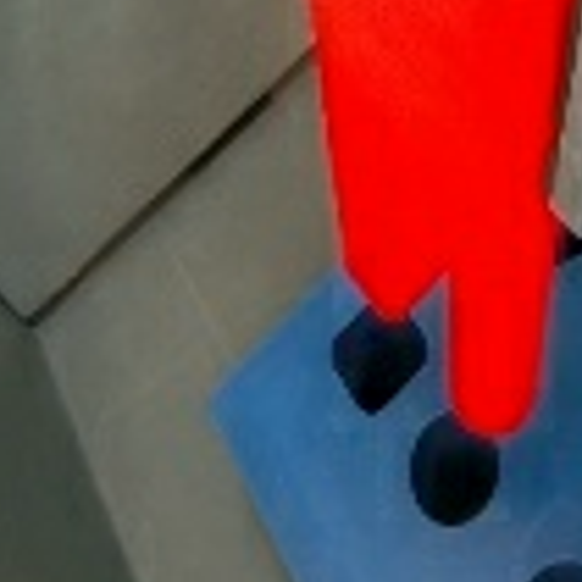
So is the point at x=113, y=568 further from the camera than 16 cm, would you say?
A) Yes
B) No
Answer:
A
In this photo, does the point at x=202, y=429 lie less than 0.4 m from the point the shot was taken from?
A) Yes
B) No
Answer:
A
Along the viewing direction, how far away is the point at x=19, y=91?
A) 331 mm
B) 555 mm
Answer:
A
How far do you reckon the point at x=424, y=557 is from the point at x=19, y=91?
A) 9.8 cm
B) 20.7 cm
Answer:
B
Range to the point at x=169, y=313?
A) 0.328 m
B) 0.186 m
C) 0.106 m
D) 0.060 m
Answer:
A
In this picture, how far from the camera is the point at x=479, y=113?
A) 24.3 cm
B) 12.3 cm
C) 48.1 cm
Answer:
B
